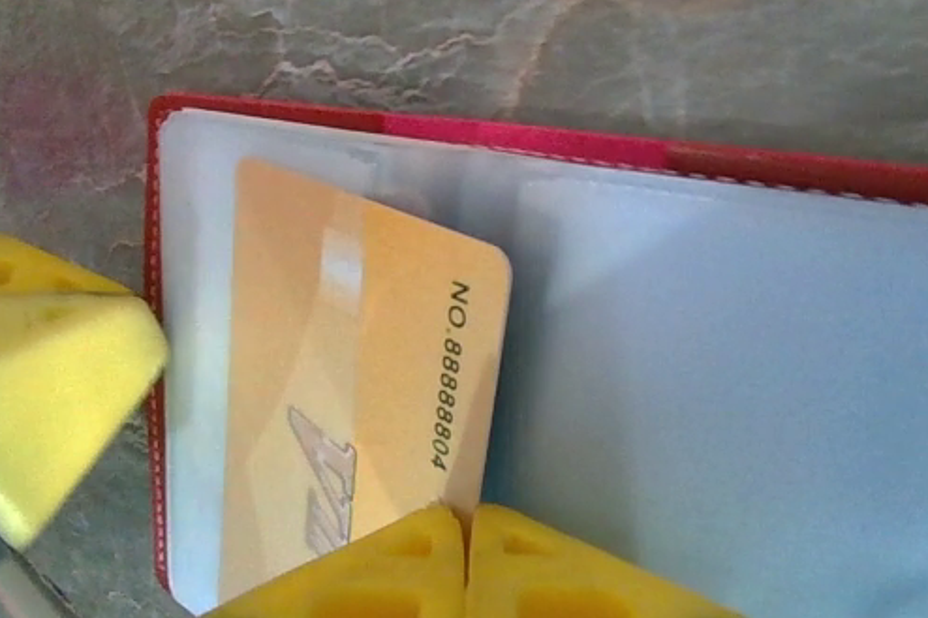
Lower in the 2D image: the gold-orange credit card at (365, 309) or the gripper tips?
In the 2D image, the gripper tips appear lower than the gold-orange credit card at (365, 309).
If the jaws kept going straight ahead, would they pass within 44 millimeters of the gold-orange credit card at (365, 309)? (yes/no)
yes
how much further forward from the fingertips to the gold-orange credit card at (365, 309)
18 millimeters from the fingertips.
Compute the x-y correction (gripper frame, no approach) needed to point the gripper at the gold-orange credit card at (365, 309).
Shift 15 millimeters to the left and 25 millimeters up.
